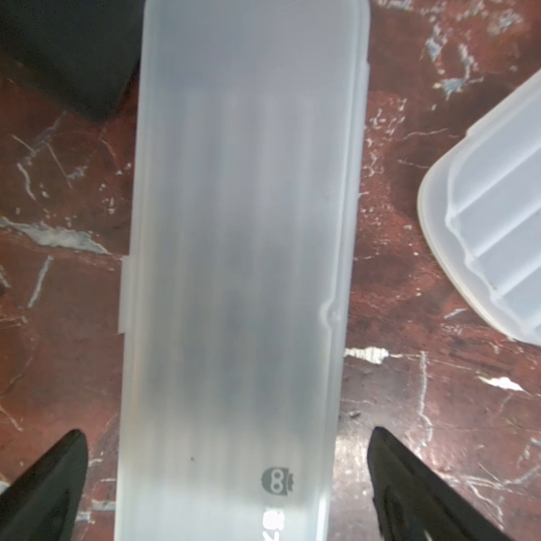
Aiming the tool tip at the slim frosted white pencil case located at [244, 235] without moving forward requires 1 cm to the right and 5 cm up.
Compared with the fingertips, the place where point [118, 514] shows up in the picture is lower.
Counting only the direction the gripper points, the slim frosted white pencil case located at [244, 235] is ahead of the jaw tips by 4 cm.
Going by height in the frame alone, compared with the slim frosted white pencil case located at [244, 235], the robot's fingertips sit lower.
